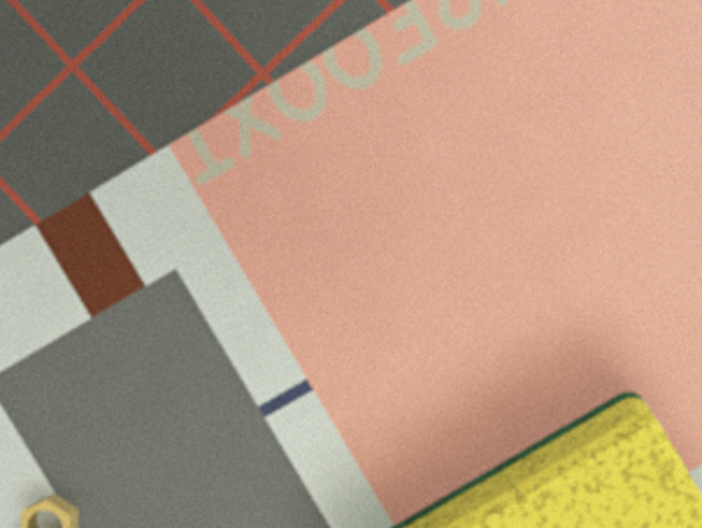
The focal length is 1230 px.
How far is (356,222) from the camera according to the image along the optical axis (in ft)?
0.781

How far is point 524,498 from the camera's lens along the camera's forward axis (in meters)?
0.210

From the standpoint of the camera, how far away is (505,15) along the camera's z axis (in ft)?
0.762

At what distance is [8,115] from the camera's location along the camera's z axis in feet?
0.804

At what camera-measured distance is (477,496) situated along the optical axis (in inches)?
8.73
